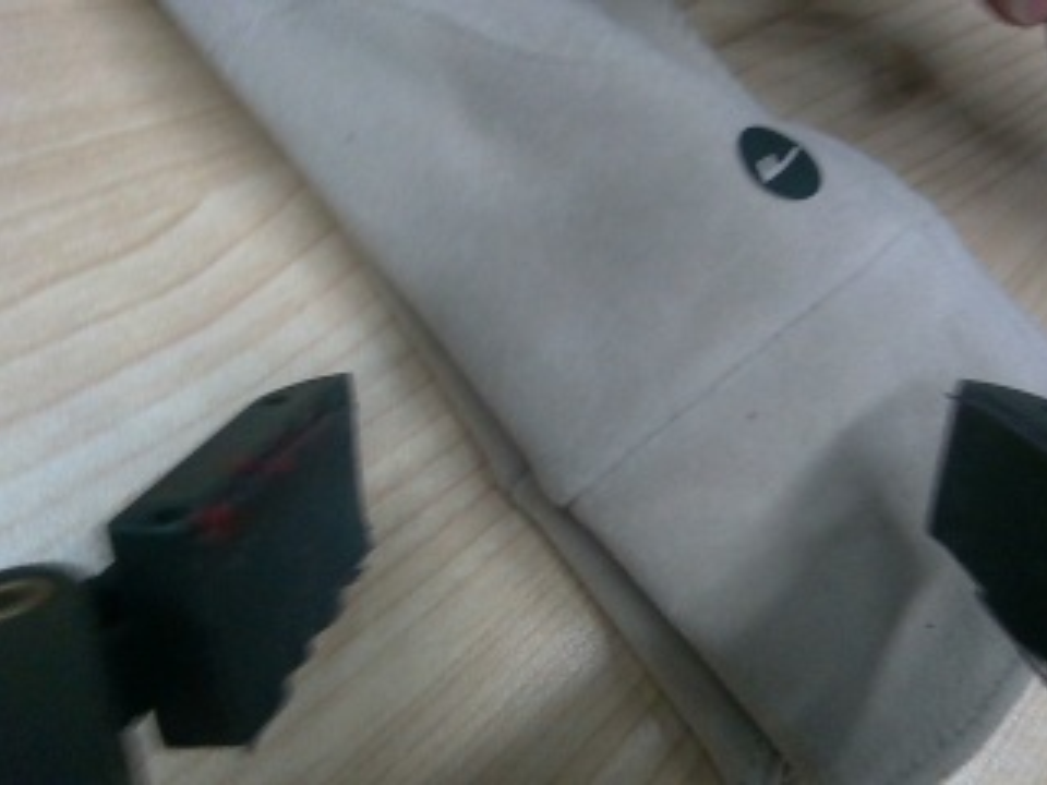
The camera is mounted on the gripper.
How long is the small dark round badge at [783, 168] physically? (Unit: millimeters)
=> 14
